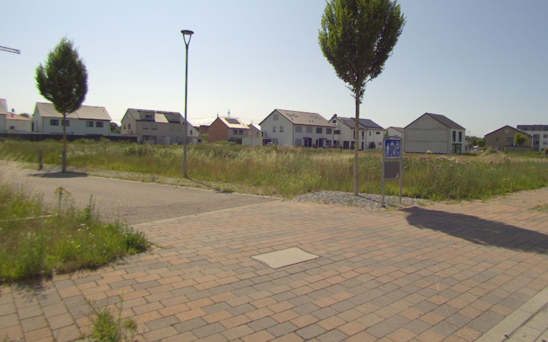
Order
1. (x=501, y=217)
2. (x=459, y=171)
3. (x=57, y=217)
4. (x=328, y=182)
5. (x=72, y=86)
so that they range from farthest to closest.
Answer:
1. (x=72, y=86)
2. (x=328, y=182)
3. (x=459, y=171)
4. (x=501, y=217)
5. (x=57, y=217)

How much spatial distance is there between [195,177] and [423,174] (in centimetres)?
835

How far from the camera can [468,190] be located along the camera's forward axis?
10.2 meters

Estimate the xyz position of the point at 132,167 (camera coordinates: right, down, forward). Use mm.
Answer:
(-6375, -169, 17645)

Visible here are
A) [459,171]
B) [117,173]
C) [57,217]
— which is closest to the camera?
[57,217]

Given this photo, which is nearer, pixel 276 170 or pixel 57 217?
pixel 57 217

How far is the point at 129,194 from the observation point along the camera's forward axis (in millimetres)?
9653

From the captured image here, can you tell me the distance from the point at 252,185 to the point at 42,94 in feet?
38.7

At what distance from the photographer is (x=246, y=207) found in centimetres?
807

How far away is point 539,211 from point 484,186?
2815 millimetres

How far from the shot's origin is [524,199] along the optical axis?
9802mm

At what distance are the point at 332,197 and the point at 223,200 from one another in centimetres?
276

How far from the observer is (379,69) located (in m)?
9.49

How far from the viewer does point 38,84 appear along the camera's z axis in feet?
57.8

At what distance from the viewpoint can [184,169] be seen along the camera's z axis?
1512 centimetres

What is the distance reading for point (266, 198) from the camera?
973cm

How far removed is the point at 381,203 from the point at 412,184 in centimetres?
223

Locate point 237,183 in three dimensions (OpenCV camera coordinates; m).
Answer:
(-1.20, 0.38, 12.77)

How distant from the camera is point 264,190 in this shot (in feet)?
36.0

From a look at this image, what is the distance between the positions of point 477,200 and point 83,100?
1795cm

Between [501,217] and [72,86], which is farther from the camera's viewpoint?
[72,86]

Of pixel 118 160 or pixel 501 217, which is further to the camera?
pixel 118 160

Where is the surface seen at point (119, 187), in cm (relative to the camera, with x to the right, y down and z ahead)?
(-454, 44, 1154)
